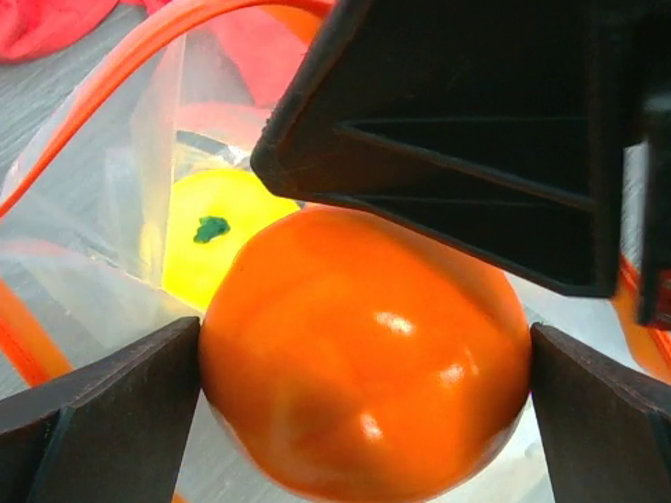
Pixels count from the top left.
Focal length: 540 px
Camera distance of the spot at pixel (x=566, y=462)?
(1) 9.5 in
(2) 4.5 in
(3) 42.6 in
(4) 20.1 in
(2) 4.5 in
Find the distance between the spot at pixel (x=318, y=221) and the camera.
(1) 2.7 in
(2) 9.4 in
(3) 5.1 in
(3) 5.1 in
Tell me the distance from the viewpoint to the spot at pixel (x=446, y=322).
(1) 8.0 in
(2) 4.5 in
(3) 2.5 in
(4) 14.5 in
(2) 4.5 in
